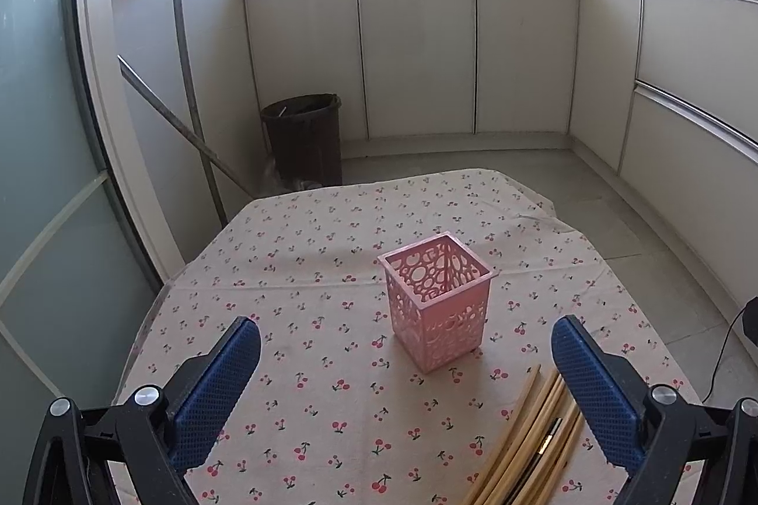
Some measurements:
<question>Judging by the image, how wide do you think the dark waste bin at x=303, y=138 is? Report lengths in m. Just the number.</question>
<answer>0.224</answer>
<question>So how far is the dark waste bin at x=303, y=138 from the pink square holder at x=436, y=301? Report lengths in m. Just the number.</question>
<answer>0.862</answer>
